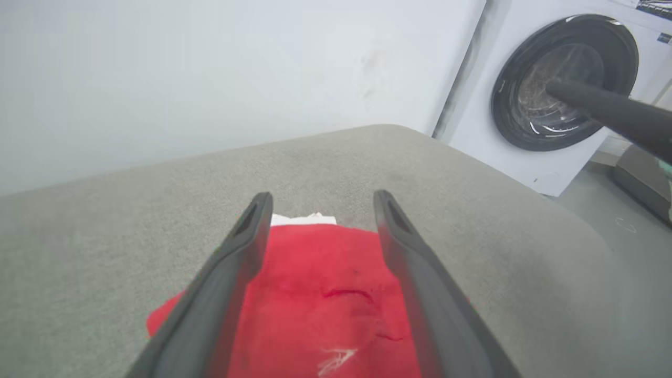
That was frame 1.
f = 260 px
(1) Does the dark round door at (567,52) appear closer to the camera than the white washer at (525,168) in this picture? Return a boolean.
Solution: true
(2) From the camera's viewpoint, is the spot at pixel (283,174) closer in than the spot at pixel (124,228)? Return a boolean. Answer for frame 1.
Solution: false
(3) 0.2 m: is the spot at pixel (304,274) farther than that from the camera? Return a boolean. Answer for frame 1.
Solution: false
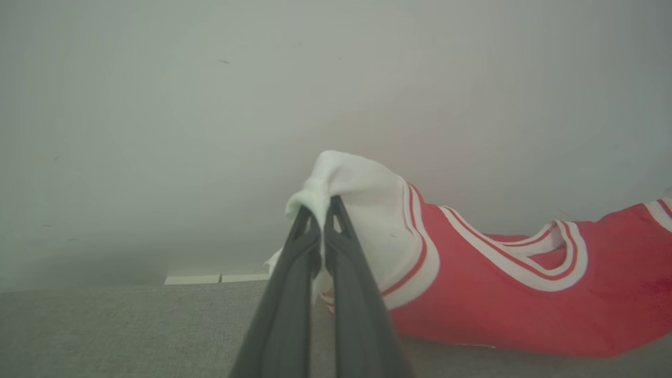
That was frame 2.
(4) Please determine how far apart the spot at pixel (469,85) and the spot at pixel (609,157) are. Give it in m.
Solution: 0.308 m
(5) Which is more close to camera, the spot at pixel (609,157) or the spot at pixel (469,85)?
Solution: the spot at pixel (469,85)
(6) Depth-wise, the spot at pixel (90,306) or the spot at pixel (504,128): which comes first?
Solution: the spot at pixel (90,306)
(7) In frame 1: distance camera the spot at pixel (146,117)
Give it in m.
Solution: 0.465 m
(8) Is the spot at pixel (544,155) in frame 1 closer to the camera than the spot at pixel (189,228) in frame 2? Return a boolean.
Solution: false
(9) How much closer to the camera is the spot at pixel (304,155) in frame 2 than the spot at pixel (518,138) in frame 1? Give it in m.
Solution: 0.841 m
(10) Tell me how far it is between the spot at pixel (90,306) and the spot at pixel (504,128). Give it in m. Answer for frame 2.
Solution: 0.488 m
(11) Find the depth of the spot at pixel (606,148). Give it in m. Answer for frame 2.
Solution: 0.386 m
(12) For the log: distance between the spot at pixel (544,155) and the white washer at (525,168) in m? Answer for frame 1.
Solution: 0.110 m
